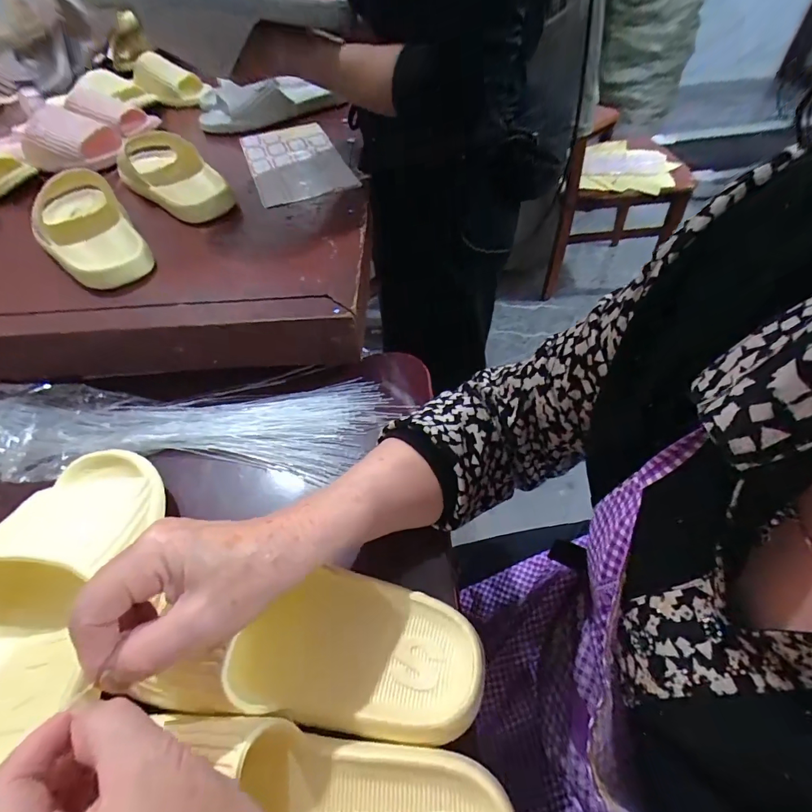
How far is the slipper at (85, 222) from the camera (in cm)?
49.6
